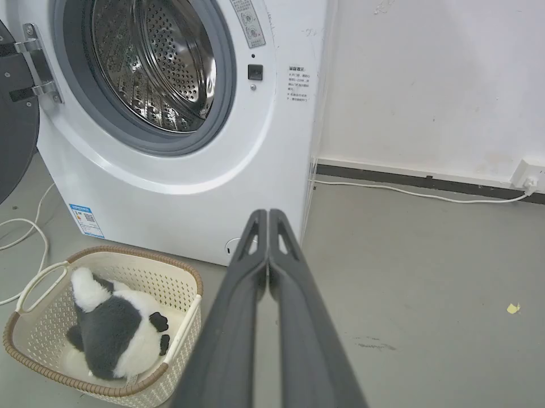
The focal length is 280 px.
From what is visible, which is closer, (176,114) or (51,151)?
(51,151)

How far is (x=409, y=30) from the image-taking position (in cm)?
74.3

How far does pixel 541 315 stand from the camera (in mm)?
627

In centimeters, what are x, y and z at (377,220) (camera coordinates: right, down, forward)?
(32.7, 4.9, 88.1)

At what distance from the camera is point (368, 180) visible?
3.400 feet

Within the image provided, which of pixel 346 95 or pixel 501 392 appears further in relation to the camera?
pixel 346 95

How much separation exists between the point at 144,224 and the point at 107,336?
0.268m

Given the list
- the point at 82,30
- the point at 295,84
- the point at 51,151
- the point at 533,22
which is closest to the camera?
the point at 295,84

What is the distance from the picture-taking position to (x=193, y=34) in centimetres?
72.4

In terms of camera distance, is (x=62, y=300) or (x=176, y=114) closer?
(x=62, y=300)

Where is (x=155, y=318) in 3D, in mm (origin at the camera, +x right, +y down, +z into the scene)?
(-207, 203, 486)

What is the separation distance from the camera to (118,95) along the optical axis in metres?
0.577

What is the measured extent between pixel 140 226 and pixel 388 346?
0.610 metres

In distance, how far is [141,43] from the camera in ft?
2.146

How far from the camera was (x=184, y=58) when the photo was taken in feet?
2.505

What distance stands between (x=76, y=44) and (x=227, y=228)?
0.443 m

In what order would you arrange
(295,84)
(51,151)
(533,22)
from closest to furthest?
(295,84)
(51,151)
(533,22)

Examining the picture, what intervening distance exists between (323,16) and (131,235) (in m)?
0.635

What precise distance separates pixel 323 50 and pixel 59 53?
45.7cm

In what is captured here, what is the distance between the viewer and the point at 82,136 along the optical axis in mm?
557

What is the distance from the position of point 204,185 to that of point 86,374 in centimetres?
41.8

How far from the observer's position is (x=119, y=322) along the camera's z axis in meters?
0.464

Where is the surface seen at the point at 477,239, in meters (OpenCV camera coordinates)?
(0.594, 0.104, 0.817)
